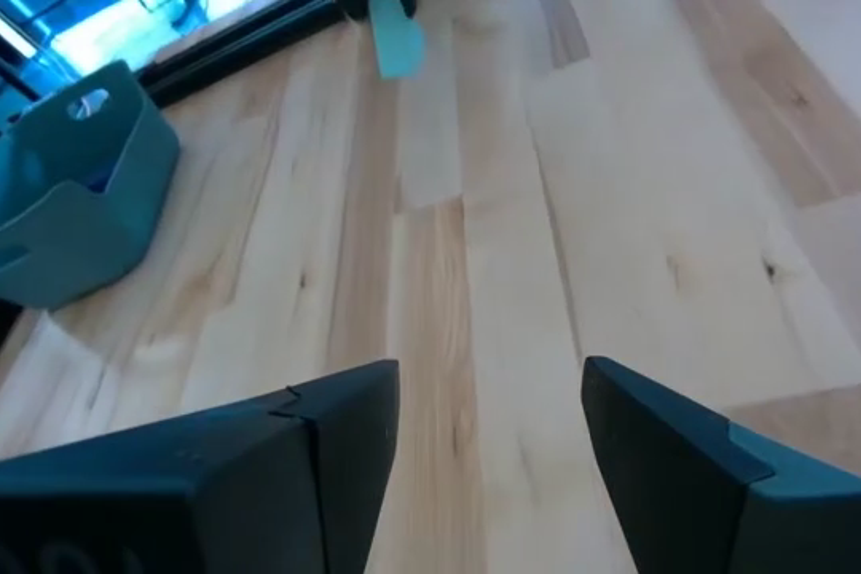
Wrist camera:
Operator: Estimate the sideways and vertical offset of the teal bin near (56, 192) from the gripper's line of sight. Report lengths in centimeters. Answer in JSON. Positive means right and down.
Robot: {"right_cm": -25.8, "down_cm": -0.4}
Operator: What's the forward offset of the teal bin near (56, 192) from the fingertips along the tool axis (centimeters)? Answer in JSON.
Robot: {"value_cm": 23.2}
